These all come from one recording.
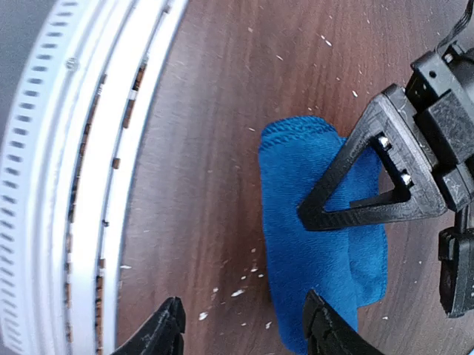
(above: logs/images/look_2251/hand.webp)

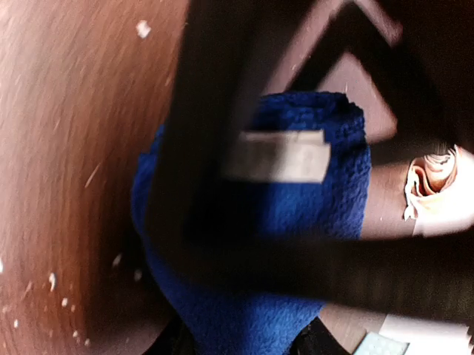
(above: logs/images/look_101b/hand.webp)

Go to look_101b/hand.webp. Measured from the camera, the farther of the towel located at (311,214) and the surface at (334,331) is the surface at (334,331).
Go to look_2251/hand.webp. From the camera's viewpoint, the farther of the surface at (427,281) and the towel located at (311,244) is the surface at (427,281).
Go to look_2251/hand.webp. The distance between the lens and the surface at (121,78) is 6 in.
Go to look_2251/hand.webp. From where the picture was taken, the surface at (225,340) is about 7 in away.
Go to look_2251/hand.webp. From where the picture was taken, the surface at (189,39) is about 7 in away.
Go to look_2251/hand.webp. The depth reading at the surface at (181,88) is 7 in.
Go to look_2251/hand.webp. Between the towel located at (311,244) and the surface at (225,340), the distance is 4 in.
